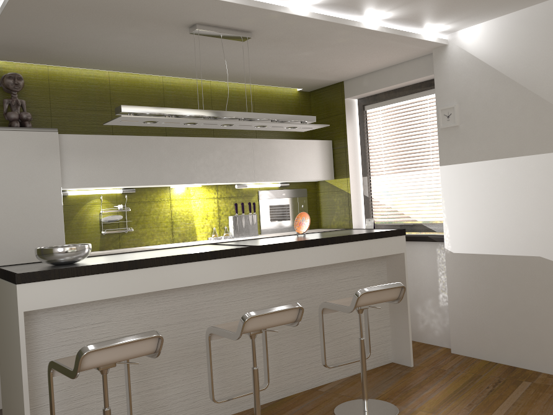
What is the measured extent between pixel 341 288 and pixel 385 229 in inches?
25.6

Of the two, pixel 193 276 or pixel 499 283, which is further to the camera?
pixel 499 283

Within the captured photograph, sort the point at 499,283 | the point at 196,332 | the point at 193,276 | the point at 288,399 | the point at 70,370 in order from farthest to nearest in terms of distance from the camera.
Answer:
the point at 499,283 → the point at 288,399 → the point at 196,332 → the point at 193,276 → the point at 70,370

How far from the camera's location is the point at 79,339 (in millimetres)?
3148

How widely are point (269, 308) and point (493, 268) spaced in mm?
2367

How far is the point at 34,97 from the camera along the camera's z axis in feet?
15.0

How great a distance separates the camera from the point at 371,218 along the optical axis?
5.90 m

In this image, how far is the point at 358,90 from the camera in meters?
5.72

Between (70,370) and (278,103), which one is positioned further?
(278,103)

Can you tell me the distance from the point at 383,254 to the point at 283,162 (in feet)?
5.68

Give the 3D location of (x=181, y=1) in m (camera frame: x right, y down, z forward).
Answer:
(-0.58, -1.25, 3.34)

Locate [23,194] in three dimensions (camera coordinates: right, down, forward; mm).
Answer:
(-1868, -96, 4059)

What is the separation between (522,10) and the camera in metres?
4.14

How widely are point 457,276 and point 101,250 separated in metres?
3.12

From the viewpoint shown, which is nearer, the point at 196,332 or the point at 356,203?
the point at 196,332

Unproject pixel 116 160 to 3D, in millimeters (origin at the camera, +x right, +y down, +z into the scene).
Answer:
(-1345, -390, 4616)

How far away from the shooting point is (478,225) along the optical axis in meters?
4.54

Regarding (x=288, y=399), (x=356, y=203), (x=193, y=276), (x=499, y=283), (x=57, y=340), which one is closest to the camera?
(x=57, y=340)

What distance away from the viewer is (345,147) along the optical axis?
5.91 metres

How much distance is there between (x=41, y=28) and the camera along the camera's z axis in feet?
12.0

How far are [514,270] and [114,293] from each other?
303 centimetres

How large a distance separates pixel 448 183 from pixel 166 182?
247 centimetres

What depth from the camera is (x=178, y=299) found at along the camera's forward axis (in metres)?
3.52
